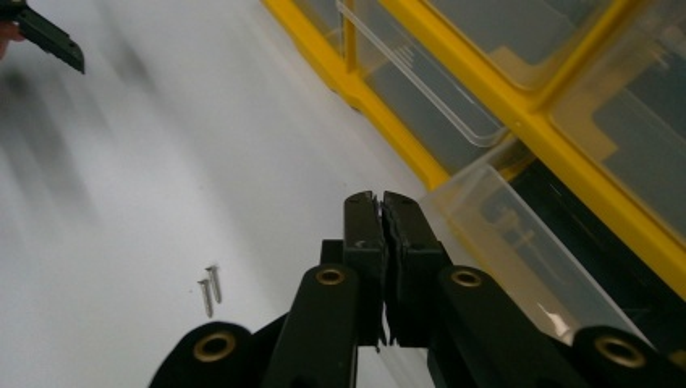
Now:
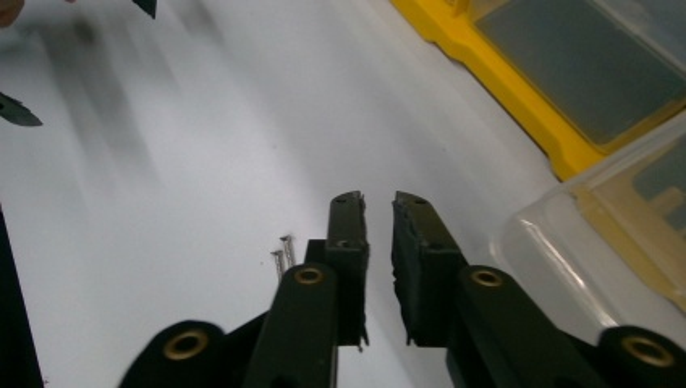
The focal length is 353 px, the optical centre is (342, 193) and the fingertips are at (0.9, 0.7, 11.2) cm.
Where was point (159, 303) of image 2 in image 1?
[99, 334]
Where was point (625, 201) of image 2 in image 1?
[473, 223]
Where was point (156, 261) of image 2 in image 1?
[95, 296]
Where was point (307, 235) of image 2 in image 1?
[230, 264]
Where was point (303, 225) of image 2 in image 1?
[227, 256]
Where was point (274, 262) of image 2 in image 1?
[201, 290]
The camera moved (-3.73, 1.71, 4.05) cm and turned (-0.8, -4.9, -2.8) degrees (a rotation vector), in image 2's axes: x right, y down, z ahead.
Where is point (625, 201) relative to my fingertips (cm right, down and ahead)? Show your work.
Match in image 1: (473, 223)
Lens distortion: small
With the camera's turn undone = (473, 223) rotated by (0.8, 4.9, 2.8) degrees = (507, 226)
Disparity in x = 507 - 625 = -118 px
Pixels from centre = 507 - 342 = 165 px
Depth = (focal length * move right - pixels from centre * move ahead) / disparity = (353 * (-3.73) - 165 * 4.05) / (-118) = (-1316.69 - 668.25) / (-118) = -1984.94 / (-118) = 16.8 cm
Right of the camera ≈ 13.6 cm
Down from the camera ≈ 0.4 cm
From the fingertips = (right, down, depth) - fingertips = (13.6, 0.4, 16.8) - (0.9, 0.7, 11.2) = (12.7, -0.3, 5.6) cm
Between the fingers? no
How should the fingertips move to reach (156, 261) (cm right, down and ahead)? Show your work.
Match in image 1: (95, 296)
Lens distortion: small, but the parallax is too slight for a reliable depth
Depth ≈ 20.7 cm
Right of the camera = (x - centre x) * depth / focal length = (156 - 342) * 20.7 / 353 = -10.9 cm
Down from the camera = (y - centre y) * depth / focal length = (261 - 193) * 20.7 / 353 = 4.0 cm
From the fingertips = (right, down, depth) - fingertips = (-10.9, 4.0, 20.7) - (0.9, 0.7, 11.2) = (-11.8, 3.3, 9.5) cm
Between the fingers? no
